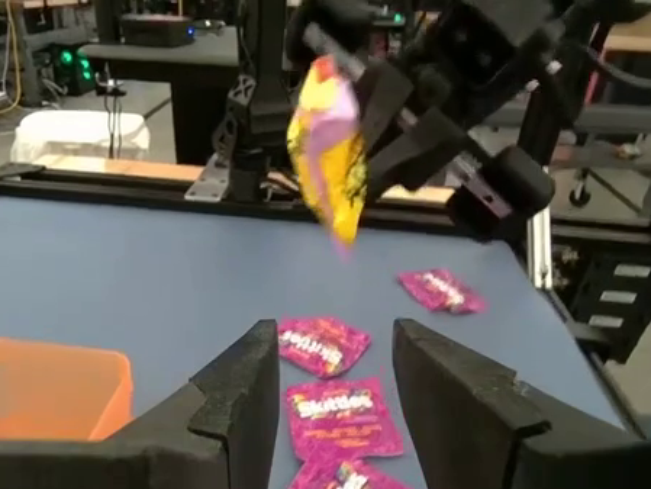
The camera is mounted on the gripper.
(1) Is the width of the magenta packet seen at (342, 427) above 3.2 cm?
Solution: yes
(2) Depth estimate for the yellow candy packet seen at (324, 137), please. Round it. Answer in a sentence.
Solution: Along the camera's viewing axis, the yellow candy packet seen at (324, 137) is 20 cm out.
(3) How far back from the lens is the magenta packet seen at (342, 427)? Round it. Answer in a sentence.
Solution: From the lens, the magenta packet seen at (342, 427) is about 35 cm away.
